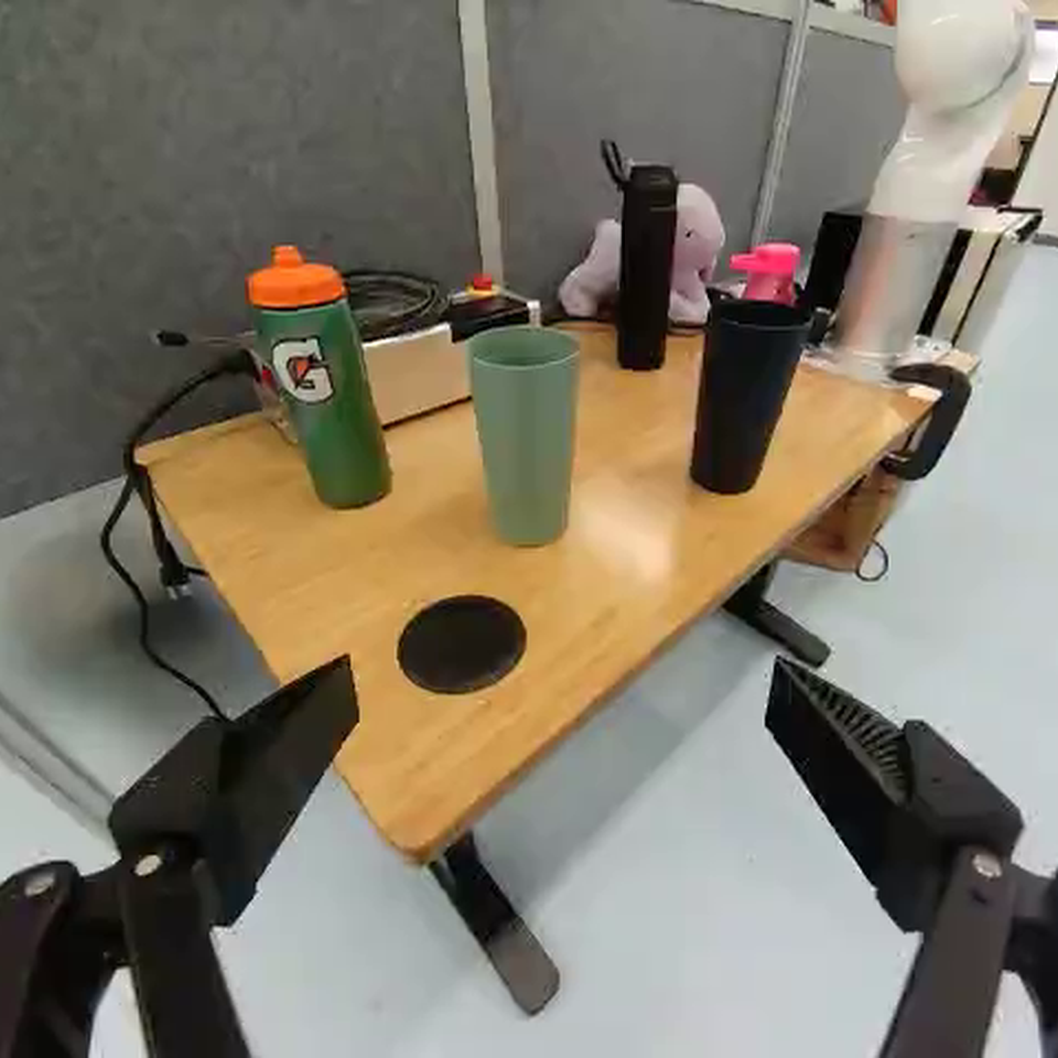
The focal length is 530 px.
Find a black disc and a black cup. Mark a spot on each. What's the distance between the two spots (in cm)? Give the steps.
Black disc: pixel (463, 644), depth ≈ 37.8 cm
Black cup: pixel (743, 395), depth ≈ 46.5 cm
Difference in the image plane ≈ 30.8 cm
Depth difference = 46.5 - 37.8 = 8.7 cm
Total distance = √(difference in the image plane² + depth difference²) = √(30.8² + 8.7²) = 32.0 cm
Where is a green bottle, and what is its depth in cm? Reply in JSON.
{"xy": [329, 395], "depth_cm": 43.8}
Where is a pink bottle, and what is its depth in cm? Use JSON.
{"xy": [765, 270], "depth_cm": 64.6}
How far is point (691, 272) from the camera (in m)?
0.863
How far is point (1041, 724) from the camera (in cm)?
109.9
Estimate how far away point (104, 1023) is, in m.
0.688
